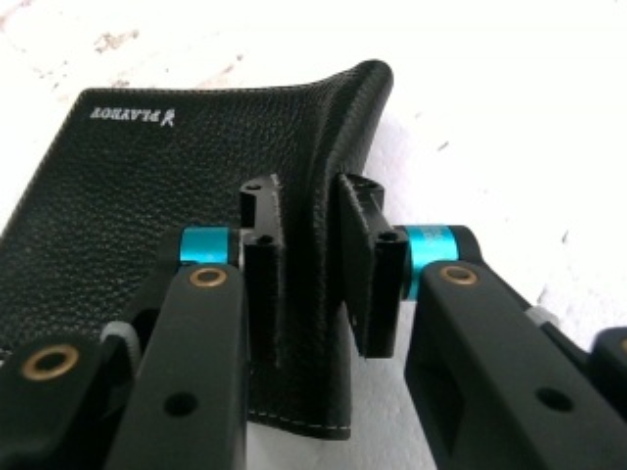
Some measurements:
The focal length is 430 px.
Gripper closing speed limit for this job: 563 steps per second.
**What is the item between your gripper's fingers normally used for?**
Carrying cash and cards

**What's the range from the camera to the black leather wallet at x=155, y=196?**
Roughly 4.7 in

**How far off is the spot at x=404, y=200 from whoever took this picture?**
Roughly 5.0 in

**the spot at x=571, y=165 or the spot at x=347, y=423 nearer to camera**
The spot at x=347, y=423

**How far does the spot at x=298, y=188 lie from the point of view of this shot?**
Roughly 4.2 in

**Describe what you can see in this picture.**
Your black gripper with bright blue parts is closing on the folded edge of a black leather wallet lying on a whitish, marked surface.

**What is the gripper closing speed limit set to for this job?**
The gripper closing speed limit is 563 steps per second.

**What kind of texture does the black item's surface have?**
Pebbled, grainy leather

